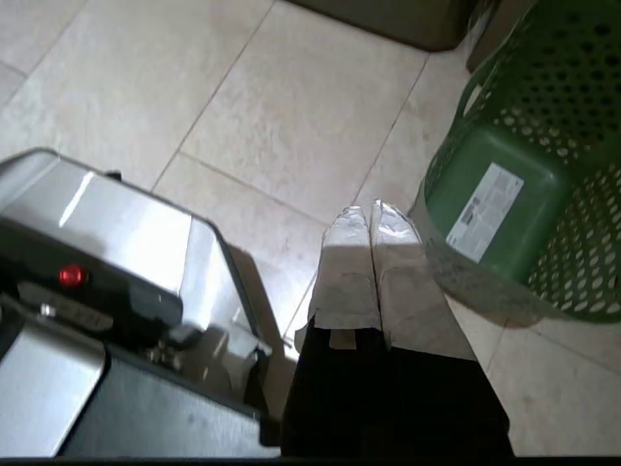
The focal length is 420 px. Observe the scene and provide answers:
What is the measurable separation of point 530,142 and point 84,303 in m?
0.757

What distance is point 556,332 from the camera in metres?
0.712

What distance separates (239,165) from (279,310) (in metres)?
0.277

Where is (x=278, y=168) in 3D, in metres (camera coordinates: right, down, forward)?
(-0.057, -0.120, 0.783)

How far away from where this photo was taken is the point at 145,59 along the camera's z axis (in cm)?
84.2

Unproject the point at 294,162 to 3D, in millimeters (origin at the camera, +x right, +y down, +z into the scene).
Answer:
(-27, -133, 785)

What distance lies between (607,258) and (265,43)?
0.710m

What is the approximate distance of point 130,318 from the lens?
1.564 ft

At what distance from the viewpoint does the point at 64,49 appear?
852 mm

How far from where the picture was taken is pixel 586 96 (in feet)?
2.026

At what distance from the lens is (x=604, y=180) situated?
0.652m

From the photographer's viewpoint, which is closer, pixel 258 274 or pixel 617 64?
pixel 617 64

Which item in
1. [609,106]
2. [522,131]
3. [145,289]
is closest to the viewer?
[145,289]

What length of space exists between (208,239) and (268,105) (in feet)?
1.337

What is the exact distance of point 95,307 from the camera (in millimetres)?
481

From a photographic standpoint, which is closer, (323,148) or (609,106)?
(609,106)

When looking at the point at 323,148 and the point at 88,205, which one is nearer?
the point at 88,205

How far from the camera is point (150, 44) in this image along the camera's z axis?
2.789 feet

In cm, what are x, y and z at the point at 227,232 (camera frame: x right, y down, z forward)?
(-14.6, -0.3, 75.8)

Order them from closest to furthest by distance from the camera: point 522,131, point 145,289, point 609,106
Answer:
1. point 145,289
2. point 609,106
3. point 522,131

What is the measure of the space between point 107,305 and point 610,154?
2.503 ft

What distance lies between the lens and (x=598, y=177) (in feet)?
2.206

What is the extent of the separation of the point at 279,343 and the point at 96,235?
34.1 centimetres
